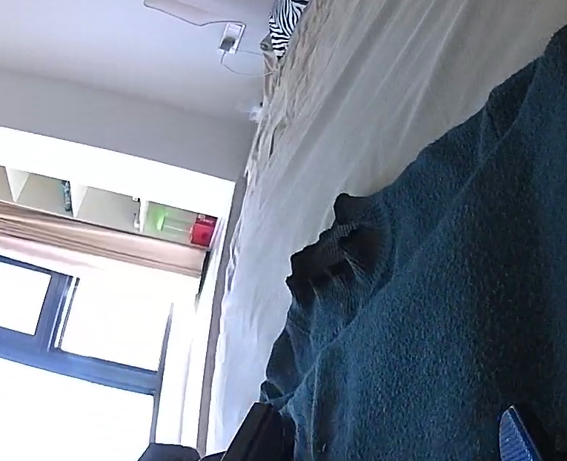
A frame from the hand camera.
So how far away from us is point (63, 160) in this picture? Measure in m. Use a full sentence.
The range from the camera to point (63, 160) is 2.291 m.

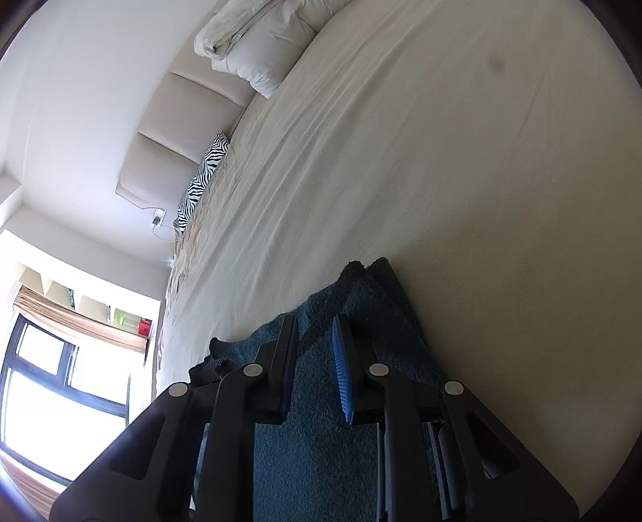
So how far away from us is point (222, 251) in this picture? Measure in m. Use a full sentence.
The range from the camera to point (222, 251) is 0.420 m.

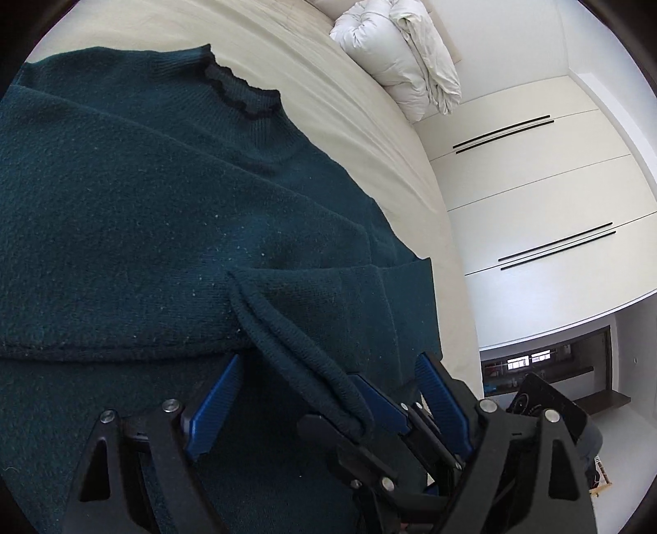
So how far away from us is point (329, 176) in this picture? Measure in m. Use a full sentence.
The range from the camera to point (329, 176) is 0.247 m.

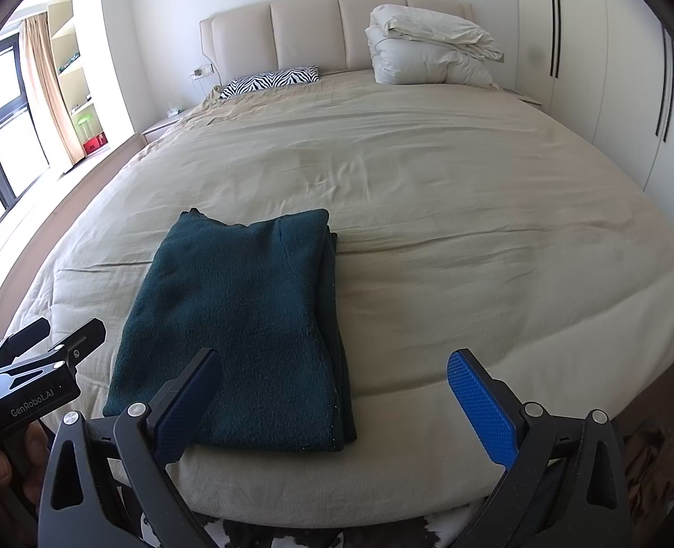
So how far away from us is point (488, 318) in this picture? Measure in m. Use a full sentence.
The range from the camera to point (488, 318) is 0.270 m.

